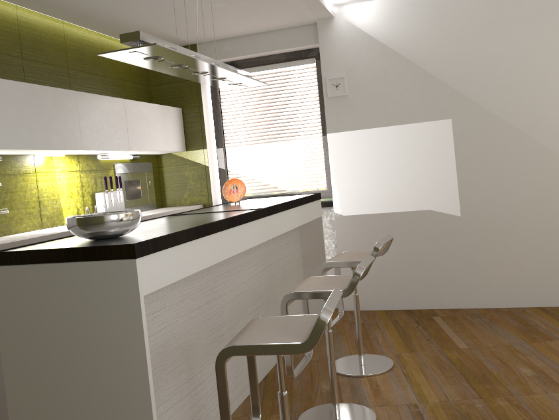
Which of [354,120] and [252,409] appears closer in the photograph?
[252,409]

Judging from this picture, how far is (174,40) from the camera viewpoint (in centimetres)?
553

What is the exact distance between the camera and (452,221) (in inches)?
201

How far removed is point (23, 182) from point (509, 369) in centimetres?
347

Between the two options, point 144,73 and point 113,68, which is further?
point 144,73

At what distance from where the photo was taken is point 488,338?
4259 millimetres

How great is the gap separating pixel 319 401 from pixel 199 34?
3517mm

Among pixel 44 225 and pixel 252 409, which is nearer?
pixel 252 409

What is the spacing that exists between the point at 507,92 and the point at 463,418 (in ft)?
9.60

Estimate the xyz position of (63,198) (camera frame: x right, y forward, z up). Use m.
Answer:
(-1.68, 4.55, 0.09)

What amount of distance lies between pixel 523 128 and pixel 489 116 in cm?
29

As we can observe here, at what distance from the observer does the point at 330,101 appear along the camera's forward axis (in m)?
5.33

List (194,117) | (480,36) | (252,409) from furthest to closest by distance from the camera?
(194,117), (480,36), (252,409)

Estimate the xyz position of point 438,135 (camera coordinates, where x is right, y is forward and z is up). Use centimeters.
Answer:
(137, 508, 64)

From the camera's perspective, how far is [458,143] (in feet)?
16.5

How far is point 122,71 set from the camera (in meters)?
5.48

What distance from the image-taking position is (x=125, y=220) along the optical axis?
7.91 ft

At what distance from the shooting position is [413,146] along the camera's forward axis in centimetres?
515

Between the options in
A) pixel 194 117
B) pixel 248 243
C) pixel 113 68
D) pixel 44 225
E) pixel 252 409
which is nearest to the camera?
pixel 252 409

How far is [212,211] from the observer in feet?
12.3

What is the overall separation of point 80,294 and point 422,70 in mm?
3810

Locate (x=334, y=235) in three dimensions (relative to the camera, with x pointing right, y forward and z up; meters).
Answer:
(0.52, 5.55, -0.24)

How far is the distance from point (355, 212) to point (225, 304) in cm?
229
